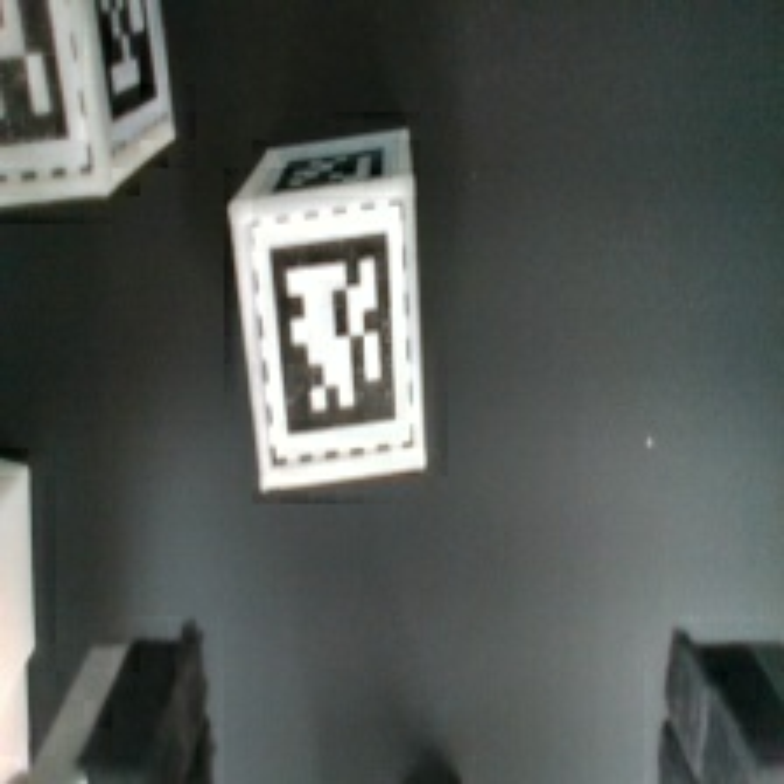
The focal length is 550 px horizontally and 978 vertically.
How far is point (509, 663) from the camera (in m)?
0.150
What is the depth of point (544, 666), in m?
0.150
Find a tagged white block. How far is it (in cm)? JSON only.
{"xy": [323, 232], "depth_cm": 9.3}
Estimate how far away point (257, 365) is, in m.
0.098
